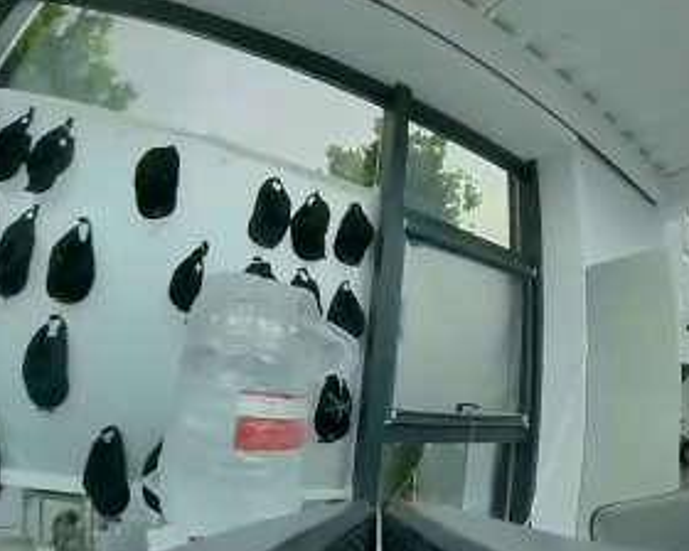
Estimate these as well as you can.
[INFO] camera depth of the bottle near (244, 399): 1.9 feet
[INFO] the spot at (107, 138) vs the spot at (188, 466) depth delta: 2.0 feet
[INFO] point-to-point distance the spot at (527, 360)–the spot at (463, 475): 2.1 feet
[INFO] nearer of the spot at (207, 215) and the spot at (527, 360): the spot at (207, 215)
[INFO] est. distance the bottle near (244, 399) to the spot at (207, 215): 2.8 feet
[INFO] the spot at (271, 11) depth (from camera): 4.5 feet
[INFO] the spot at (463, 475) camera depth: 4.9 feet
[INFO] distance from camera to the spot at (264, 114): 4.7 feet
